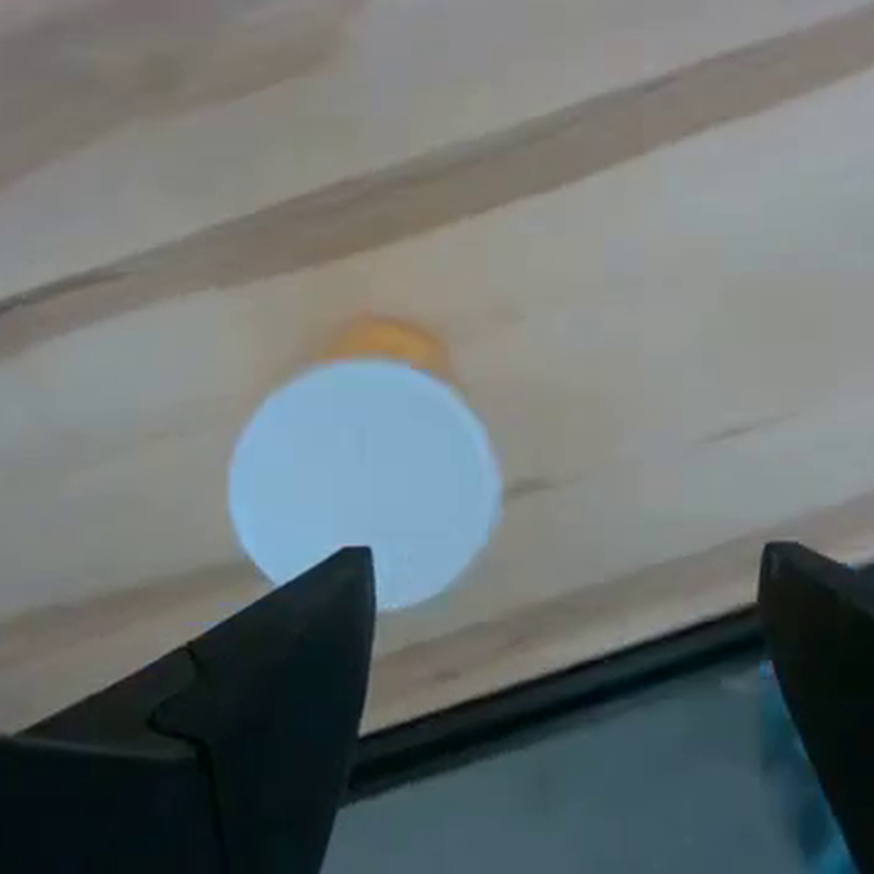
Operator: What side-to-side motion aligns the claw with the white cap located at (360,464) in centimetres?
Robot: Left: 3.2 cm.
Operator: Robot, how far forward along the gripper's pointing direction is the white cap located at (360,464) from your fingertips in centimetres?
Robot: Approximately 2.4 cm.
